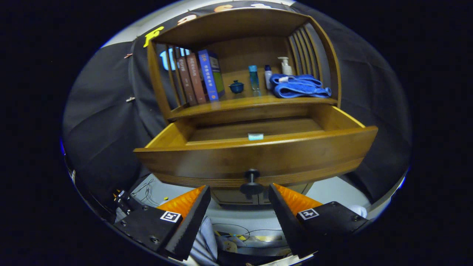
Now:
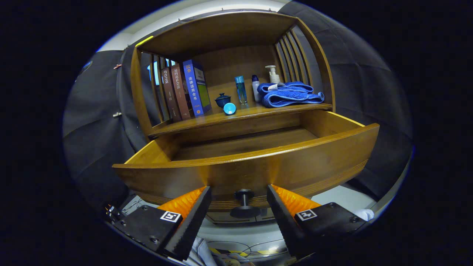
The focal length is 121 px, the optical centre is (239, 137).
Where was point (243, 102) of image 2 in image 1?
[255, 89]
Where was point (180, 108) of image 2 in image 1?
[196, 93]
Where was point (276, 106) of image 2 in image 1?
[286, 97]
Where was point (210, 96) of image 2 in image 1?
[224, 83]
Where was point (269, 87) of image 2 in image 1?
[280, 79]
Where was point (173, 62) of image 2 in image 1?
[187, 51]
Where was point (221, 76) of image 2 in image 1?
[236, 64]
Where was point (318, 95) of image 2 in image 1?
[326, 90]
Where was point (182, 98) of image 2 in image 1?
[198, 84]
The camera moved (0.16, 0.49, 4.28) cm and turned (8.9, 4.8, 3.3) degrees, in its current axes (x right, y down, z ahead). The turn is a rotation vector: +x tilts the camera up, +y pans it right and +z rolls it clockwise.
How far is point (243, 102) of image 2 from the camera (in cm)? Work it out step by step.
Match in image 1: (255, 89)
Lens distortion: too large to triangulate
Depth by eye ≈ 49.1 cm
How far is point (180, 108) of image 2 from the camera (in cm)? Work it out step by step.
Match in image 1: (196, 93)
Lens distortion: too large to triangulate
Depth by eye ≈ 42.3 cm
